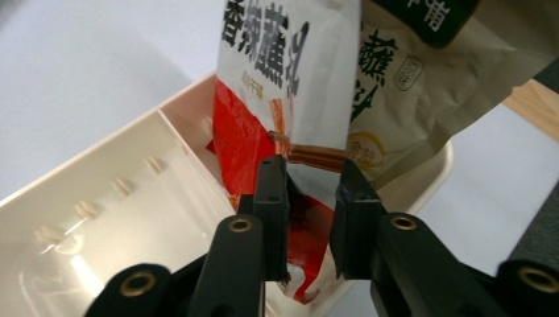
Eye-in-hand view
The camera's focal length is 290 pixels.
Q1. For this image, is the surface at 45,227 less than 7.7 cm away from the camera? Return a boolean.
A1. False

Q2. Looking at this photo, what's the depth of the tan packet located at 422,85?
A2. About 11.7 cm.

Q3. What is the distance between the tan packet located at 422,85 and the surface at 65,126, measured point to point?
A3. About 25.4 cm.

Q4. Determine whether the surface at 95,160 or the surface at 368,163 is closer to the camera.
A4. The surface at 368,163.

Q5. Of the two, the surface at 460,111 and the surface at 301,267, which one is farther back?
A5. The surface at 460,111.

